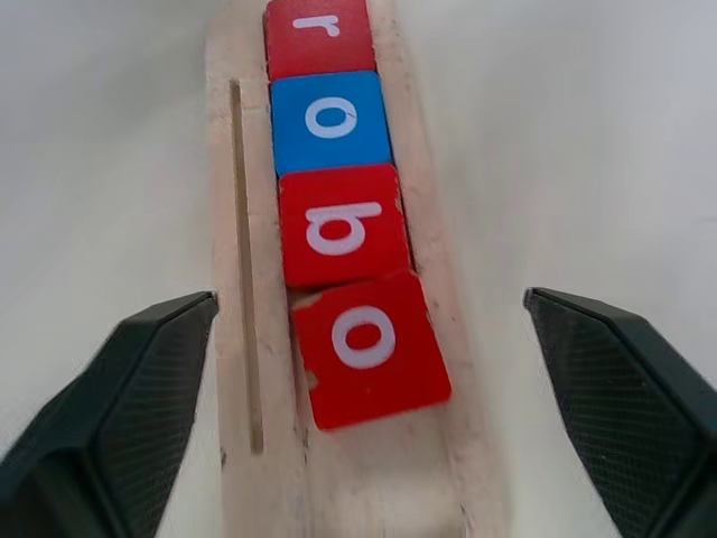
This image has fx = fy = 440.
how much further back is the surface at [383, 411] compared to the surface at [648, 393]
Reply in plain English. 4 cm farther.
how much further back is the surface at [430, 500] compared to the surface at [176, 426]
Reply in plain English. 3 cm farther.
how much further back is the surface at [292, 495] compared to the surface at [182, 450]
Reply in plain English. 2 cm farther.
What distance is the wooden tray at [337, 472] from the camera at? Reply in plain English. It's roughly 11 cm from the lens.
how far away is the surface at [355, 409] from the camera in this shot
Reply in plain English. Roughly 10 cm from the viewpoint.
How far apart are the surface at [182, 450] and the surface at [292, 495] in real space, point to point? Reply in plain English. Just about 3 cm.
